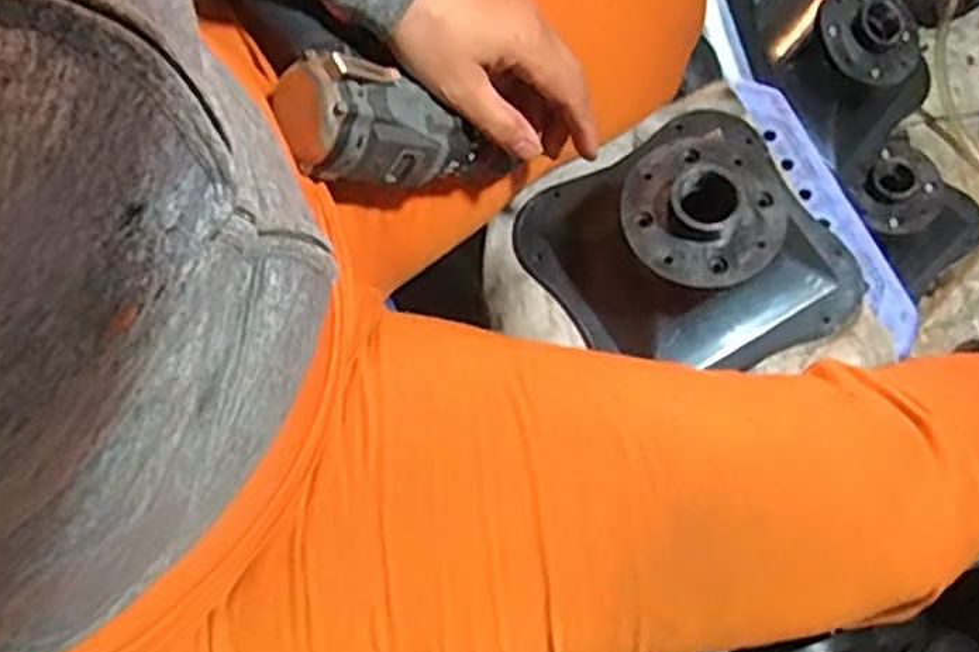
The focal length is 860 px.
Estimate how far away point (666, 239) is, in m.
0.499
